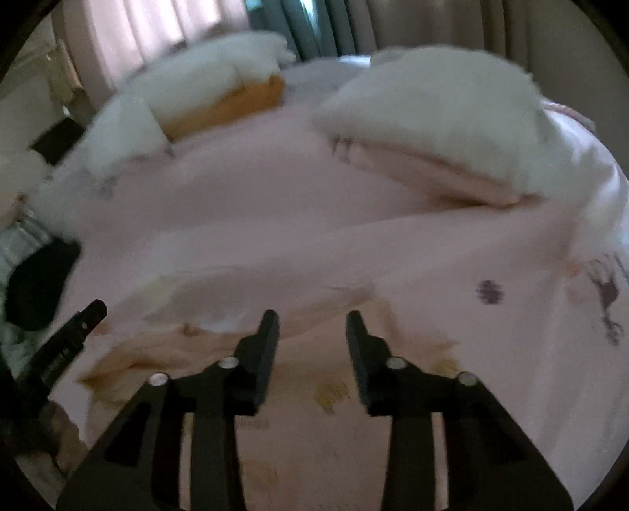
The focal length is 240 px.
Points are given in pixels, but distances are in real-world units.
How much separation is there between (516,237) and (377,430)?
220 mm

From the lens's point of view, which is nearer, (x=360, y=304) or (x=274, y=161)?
(x=360, y=304)

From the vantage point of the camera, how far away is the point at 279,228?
24.8cm

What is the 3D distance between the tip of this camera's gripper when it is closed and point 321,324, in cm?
5.5

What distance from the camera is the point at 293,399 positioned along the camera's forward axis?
0.495 ft

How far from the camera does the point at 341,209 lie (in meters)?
0.241

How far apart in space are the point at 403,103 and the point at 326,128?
93 millimetres

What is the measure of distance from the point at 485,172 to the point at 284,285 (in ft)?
0.709

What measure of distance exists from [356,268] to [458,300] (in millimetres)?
91

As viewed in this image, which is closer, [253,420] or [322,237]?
[253,420]

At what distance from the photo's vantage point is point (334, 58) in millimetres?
651

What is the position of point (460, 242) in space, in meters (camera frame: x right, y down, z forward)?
(0.136, -0.012, 0.194)

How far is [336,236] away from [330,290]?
0.053 m

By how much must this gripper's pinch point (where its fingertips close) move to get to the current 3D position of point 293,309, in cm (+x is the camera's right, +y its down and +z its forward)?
(-1.8, 0.8, 6.5)

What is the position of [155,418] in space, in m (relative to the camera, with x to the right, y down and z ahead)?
(-0.048, 0.050, 0.049)

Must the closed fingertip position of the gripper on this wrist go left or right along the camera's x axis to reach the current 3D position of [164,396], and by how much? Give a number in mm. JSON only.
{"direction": "left", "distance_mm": 51}

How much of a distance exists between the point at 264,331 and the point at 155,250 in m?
0.283

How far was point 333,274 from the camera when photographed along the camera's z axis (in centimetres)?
20.3

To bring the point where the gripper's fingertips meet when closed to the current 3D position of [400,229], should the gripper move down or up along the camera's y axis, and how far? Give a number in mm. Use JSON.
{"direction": "up", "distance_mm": 60}

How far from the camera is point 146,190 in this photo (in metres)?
0.348

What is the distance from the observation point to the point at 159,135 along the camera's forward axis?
0.321m

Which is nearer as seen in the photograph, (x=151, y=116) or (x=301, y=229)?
(x=301, y=229)

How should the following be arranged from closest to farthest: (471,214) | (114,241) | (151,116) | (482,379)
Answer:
(482,379) < (471,214) < (151,116) < (114,241)

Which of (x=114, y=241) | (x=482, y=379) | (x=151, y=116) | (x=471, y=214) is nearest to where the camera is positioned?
(x=482, y=379)

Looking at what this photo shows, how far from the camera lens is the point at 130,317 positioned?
0.755 feet

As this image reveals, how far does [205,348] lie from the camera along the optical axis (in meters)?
0.189

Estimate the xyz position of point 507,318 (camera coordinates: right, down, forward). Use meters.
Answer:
(0.160, 0.053, 0.147)
